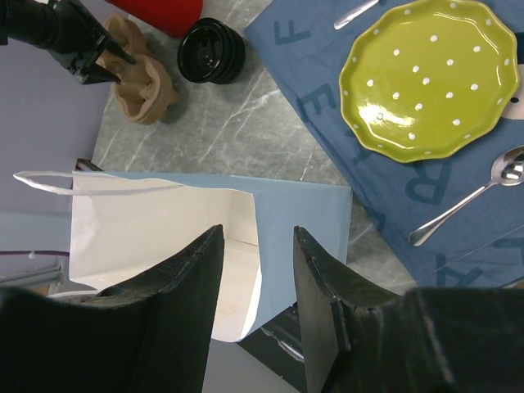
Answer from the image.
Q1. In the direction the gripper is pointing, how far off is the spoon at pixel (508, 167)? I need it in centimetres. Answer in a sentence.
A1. Measured along the approach axis, the fingertips are short of the spoon at pixel (508, 167) by 17.0 centimetres.

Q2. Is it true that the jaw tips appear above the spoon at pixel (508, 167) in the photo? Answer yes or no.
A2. No.

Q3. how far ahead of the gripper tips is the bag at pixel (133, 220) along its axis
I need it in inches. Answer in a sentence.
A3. The along-axis distance from the fingertips to the bag at pixel (133, 220) works out to 4.9 inches.

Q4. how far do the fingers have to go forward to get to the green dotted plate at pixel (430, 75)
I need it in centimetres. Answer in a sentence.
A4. The forward offset of the green dotted plate at pixel (430, 75) from the gripper's fingertips along the tool axis is 28.3 centimetres.

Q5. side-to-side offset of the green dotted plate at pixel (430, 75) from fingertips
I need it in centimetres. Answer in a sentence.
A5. The lateral shift required before the jaws line up with the green dotted plate at pixel (430, 75) is 20.2 centimetres to the right.

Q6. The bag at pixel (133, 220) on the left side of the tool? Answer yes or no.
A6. Yes

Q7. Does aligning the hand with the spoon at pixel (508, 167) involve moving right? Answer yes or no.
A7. Yes

